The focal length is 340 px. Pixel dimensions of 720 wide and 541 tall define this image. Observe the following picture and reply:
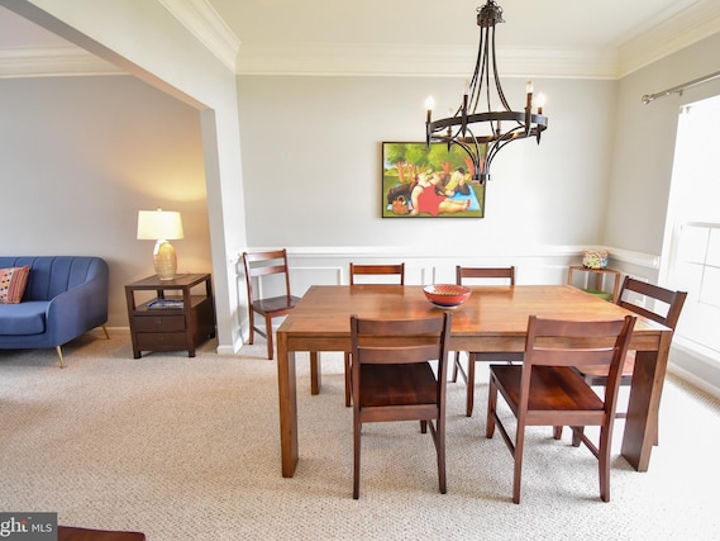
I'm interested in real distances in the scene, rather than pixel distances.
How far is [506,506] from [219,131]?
3205 millimetres

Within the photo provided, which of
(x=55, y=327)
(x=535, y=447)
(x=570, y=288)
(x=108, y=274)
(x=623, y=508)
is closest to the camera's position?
(x=623, y=508)

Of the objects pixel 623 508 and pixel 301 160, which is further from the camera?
pixel 301 160

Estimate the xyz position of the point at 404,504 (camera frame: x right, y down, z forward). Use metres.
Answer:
(0.21, 1.08, 1.57)

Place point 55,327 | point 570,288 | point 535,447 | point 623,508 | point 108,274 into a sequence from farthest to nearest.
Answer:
1. point 108,274
2. point 55,327
3. point 570,288
4. point 535,447
5. point 623,508

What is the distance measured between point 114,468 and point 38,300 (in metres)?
2.43

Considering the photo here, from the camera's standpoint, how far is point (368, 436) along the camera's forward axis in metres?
2.05

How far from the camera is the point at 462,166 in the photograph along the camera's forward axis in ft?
10.9

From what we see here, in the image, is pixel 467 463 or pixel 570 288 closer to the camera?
pixel 467 463

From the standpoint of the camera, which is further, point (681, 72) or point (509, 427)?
point (681, 72)

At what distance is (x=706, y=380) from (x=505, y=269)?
1658mm

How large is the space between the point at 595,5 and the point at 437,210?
1891 millimetres

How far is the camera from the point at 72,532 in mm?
1007

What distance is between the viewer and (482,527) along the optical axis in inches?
56.7

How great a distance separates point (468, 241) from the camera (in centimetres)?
347

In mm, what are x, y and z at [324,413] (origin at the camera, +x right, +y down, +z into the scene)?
(-229, 945, 2274)

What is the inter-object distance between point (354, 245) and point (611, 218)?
256 cm

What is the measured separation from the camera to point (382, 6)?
8.09ft

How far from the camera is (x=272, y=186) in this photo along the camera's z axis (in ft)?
11.3

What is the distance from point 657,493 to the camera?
1.57 m

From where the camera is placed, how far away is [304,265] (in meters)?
3.59

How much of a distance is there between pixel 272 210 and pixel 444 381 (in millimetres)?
2570

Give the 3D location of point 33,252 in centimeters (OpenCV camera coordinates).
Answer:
(-327, -18, 358)
